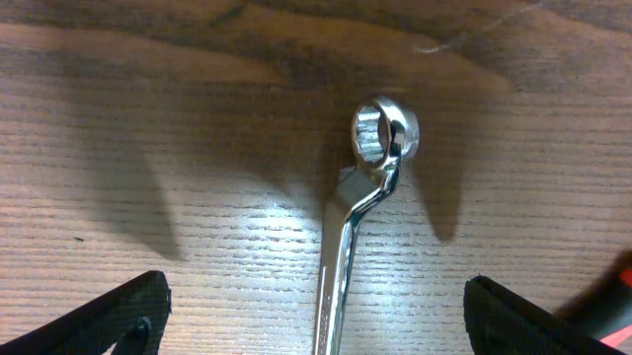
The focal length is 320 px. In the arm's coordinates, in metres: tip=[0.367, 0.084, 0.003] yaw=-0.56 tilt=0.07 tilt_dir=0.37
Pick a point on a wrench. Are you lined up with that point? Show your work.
Wrench: pixel (345, 237)
Spot straight below the gripper: (313, 260)
Gap right in the picture ~ 0.010 m
Gap up in the picture ~ 0.011 m
Picture right, in the arm's axes = (cos(yaw), sin(yaw)) = (cos(-0.56), sin(-0.56)) = (0.847, -0.531)
Picture up, in the arm's axes = (-sin(yaw), cos(yaw)) = (0.531, 0.847)
Move = gap right * picture right + gap up * picture up = 0.010 * (0.847, -0.531) + 0.011 * (0.531, 0.847) = (0.014, 0.004) m
New position = tip + move = (0.367, 0.084) + (0.014, 0.004) = (0.381, 0.088) m
Length of the move = sqrt(0.014**2 + 0.004**2) = 0.015 m
Lined up (within 0.02 m)? 0.015 < 0.02, so yes
